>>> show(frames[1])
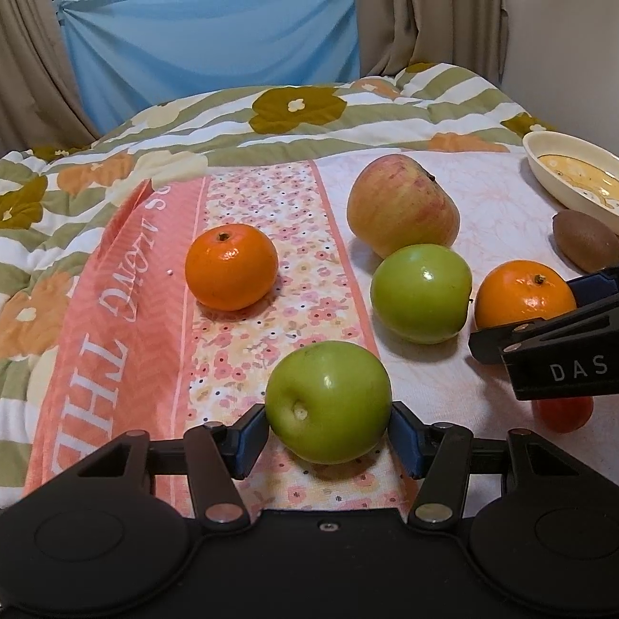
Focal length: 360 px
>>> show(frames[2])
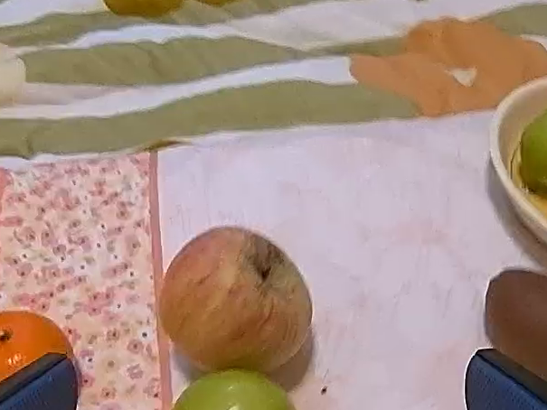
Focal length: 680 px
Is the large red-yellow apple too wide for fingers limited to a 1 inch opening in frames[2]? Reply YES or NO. YES
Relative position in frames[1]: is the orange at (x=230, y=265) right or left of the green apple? Left
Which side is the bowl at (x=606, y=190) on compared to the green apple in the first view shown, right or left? Right
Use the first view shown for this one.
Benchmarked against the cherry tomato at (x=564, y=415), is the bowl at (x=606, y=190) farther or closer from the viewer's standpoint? Farther
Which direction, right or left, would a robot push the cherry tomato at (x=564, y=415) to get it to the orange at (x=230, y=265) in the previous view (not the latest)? Left
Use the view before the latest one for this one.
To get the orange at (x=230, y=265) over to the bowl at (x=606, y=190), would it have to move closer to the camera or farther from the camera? Farther
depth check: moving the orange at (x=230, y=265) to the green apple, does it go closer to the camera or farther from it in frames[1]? Closer
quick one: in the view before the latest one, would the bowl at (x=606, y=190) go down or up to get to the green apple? Down
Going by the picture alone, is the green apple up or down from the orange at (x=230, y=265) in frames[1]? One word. Down
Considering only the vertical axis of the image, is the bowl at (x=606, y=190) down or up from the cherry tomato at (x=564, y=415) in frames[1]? Up
